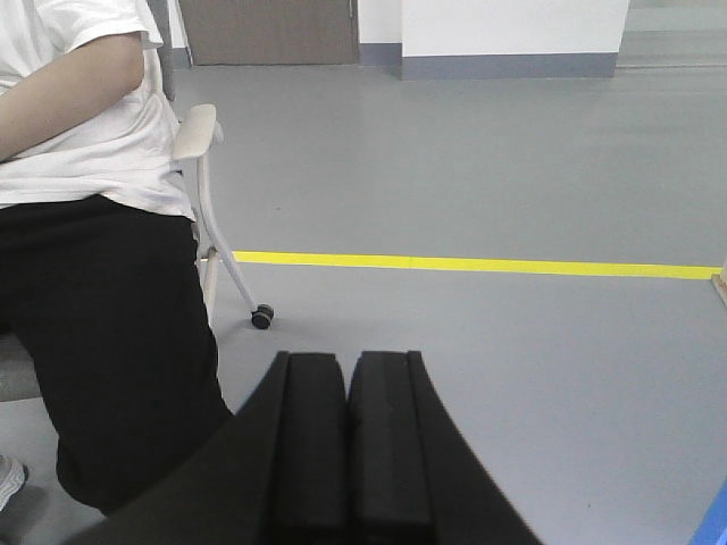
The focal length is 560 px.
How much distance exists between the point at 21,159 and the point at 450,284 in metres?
1.055

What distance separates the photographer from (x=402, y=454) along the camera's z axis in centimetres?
9.1

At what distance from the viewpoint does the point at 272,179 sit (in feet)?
6.759

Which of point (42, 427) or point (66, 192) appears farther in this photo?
point (42, 427)

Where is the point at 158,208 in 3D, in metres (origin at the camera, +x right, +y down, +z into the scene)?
(-0.274, -0.059, 0.814)

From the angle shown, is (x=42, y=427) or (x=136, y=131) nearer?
(x=136, y=131)

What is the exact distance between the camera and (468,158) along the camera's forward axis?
2.100 meters

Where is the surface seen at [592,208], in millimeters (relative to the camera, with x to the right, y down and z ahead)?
(759, -128, 1775)

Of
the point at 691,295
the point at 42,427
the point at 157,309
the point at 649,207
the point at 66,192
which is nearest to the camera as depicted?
the point at 157,309

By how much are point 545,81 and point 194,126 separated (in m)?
2.185

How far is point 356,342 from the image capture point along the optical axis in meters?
1.362

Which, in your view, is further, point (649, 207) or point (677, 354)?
point (649, 207)

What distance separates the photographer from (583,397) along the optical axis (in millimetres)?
1188

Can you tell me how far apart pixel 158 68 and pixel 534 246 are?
113.4 centimetres

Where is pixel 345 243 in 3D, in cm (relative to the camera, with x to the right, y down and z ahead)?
(-1.0, -1.7, 170.8)

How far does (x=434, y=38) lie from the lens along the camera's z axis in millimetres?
2687

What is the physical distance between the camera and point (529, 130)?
226.0cm

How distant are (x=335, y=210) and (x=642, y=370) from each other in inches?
39.48

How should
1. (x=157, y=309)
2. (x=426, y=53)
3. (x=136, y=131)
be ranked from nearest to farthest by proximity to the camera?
(x=157, y=309) < (x=136, y=131) < (x=426, y=53)

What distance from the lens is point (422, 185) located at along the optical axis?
1.960 metres

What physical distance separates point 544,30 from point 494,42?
22.3 cm

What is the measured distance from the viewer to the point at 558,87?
101.94 inches

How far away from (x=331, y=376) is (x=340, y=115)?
246.9 centimetres
